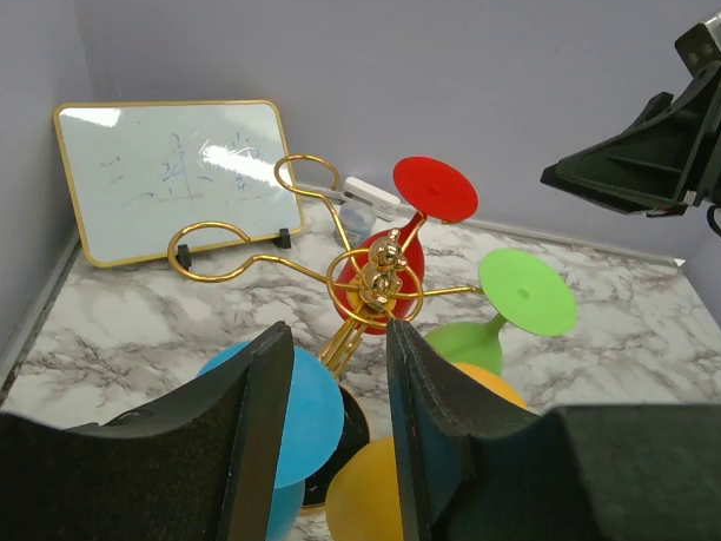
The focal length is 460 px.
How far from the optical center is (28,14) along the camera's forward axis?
49.4 centimetres

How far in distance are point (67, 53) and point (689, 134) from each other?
690 millimetres

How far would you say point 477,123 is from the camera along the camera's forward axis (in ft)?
2.459

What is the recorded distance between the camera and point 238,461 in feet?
0.268

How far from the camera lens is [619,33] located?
648 mm

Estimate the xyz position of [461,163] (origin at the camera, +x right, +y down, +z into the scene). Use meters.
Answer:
(0.176, -0.187, 0.805)

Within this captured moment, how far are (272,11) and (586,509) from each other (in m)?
0.701

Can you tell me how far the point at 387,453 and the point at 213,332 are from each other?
34.2cm

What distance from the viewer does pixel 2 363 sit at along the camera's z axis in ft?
1.614

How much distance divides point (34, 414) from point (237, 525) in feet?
1.651

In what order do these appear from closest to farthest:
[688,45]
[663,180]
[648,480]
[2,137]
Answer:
[648,480], [663,180], [688,45], [2,137]

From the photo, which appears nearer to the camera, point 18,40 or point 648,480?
point 648,480

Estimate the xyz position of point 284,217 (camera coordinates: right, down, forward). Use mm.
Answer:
(-114, -80, 695)

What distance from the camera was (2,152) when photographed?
473 millimetres

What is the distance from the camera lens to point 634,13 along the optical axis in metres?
0.628

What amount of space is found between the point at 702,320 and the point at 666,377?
8.70 inches

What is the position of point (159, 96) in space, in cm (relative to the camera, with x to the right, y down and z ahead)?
(-30.5, -26.5, 69.8)

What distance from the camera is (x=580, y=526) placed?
3.0cm

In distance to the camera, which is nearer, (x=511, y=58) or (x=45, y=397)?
(x=45, y=397)

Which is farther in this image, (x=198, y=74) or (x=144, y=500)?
(x=198, y=74)

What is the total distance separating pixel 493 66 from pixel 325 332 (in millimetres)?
459

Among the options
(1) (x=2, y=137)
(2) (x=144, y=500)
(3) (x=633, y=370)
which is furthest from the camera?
(3) (x=633, y=370)

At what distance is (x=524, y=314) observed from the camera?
309 mm
